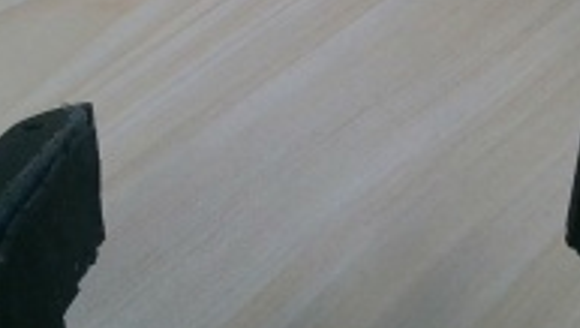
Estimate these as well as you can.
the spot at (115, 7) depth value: 20 cm
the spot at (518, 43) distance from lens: 20 cm
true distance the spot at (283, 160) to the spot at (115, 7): 7 cm
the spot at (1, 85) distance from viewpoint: 18 cm
